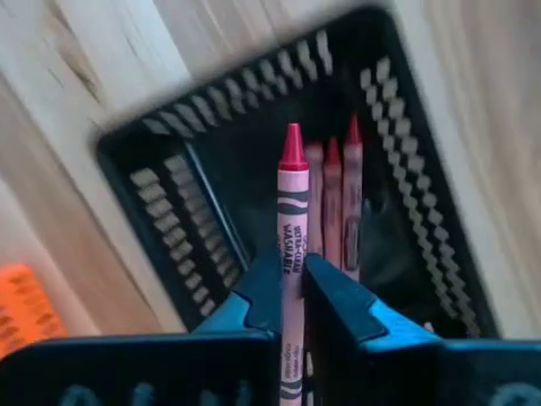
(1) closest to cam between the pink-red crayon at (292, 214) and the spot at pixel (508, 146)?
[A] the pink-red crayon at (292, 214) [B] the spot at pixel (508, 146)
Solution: A
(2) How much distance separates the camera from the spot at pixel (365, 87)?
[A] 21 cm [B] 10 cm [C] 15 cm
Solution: C
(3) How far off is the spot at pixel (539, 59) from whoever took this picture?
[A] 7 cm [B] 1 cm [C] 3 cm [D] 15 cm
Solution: D
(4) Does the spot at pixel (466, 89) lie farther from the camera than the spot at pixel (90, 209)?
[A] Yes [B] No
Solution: B
